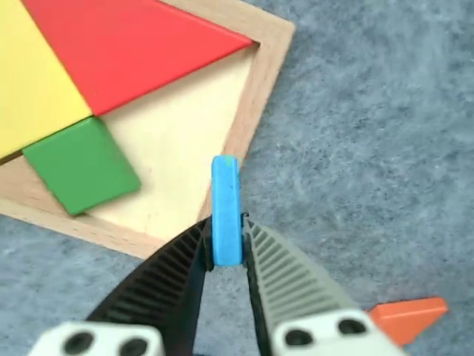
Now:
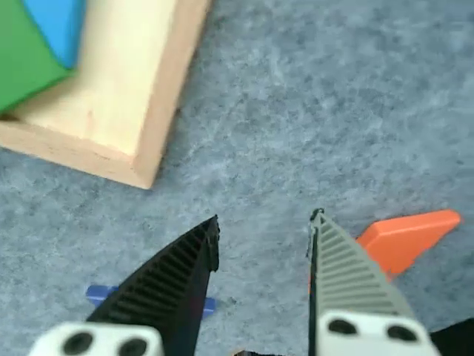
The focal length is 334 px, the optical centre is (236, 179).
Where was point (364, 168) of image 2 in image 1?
[369, 263]
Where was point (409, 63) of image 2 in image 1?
[404, 188]
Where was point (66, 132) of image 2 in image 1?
[129, 226]
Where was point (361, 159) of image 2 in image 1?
[366, 255]
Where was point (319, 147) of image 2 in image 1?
[333, 246]
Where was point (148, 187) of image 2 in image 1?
hidden
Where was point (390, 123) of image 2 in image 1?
[390, 230]
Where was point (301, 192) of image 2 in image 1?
hidden
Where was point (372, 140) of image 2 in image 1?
[376, 242]
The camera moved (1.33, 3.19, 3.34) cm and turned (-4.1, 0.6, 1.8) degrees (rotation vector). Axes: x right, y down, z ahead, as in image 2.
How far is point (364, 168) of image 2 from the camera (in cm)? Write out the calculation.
Same point in image 1: (369, 263)
Lens distortion: small
Corrected for the turn = (369, 263) rotated by (4.1, -0.6, -1.8) degrees = (365, 234)
Disparity in y = 234 - 168 = 66 px
Pixels from centre = 234 - 179 = 55 px
Depth = (focal length * move down - pixels from centre * move ahead) / disparity = (334 * 3.19 - 55 * 3.34) / 66 = (1065.46 - 183.7) / 66 = 881.76 / 66 = 13.4 cm
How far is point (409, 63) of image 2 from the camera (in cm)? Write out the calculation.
Same point in image 1: (404, 188)
Lens distortion: small
Corrected for the turn = (404, 188) rotated by (4.1, -0.6, -1.8) degrees = (400, 159)
Disparity in y = 159 - 63 = 96 px
Pixels from centre = 159 - 179 = -20 px
Depth = (focal length * move down - pixels from centre * move ahead) / disparity = (334 * 3.19 - (-20) * 3.34) / 96 = (1065.46 - (-66.8)) / 96 = 1132.26 / 96 = 11.8 cm
